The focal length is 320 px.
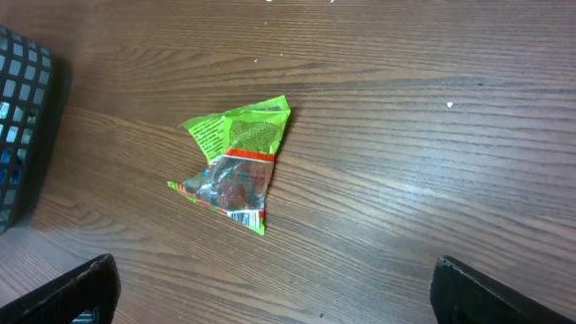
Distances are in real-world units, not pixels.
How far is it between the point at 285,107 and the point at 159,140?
22.4 cm

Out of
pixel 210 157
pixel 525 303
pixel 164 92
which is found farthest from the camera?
pixel 164 92

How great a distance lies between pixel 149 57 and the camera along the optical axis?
1.682 feet

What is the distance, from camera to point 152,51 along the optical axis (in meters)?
0.512

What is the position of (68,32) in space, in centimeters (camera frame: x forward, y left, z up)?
(61.3, 43.8, 25.8)

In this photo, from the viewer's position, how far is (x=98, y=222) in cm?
51.8

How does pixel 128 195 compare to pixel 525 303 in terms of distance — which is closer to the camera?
pixel 525 303

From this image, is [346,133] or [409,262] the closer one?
[409,262]

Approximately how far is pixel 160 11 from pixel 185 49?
0.097m

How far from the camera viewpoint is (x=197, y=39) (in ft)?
1.566

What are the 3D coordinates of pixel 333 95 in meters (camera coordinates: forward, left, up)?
(0.384, -0.053, 0.079)

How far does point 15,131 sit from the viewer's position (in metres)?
0.513

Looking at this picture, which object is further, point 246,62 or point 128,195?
point 128,195

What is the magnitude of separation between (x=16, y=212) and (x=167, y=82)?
380 mm

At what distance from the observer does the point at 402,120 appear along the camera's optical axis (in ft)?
1.152

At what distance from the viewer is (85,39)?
1.928 feet

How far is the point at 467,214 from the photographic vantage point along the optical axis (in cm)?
31.8

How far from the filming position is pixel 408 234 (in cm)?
33.6

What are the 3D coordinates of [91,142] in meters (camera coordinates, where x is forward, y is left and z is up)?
(0.547, 0.345, 0.035)

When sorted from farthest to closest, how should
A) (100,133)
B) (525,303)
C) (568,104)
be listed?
(100,133)
(568,104)
(525,303)

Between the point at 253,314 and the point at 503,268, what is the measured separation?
269 millimetres

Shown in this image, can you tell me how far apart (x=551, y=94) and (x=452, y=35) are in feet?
0.345

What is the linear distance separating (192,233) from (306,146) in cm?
19.9
